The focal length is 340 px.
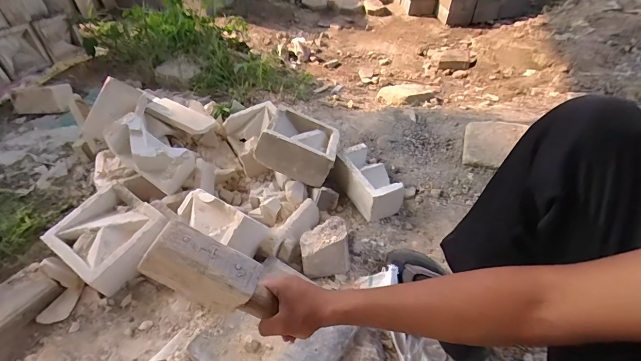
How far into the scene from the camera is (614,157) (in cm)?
33.8

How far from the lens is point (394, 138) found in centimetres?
115.6

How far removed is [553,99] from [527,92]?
192 mm

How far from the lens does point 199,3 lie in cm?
170.6

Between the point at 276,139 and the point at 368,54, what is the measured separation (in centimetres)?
150.7

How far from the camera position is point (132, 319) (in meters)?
0.746

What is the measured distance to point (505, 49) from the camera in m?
1.808

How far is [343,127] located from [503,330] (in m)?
0.906

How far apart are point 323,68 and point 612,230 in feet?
6.129

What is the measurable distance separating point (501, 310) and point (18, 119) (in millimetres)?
1722

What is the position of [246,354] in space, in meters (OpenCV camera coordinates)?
(-0.132, 0.310, 0.616)

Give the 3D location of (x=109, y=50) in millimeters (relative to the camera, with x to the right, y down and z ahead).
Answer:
(-1071, -658, 1750)

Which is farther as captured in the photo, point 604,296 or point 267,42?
point 267,42

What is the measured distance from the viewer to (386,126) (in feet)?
3.962

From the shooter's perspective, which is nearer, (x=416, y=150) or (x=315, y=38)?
(x=416, y=150)

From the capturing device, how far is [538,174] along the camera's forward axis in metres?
0.397

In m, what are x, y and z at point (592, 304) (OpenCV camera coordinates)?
(0.236, 0.107, 0.299)

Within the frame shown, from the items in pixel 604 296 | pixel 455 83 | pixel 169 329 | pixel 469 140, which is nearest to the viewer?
pixel 604 296

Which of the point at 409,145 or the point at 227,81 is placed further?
the point at 227,81

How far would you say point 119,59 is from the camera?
1.683 metres

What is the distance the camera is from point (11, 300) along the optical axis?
2.361 ft

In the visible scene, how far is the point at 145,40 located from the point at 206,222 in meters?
1.142

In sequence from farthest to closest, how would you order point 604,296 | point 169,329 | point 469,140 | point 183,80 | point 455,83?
point 455,83
point 183,80
point 469,140
point 169,329
point 604,296
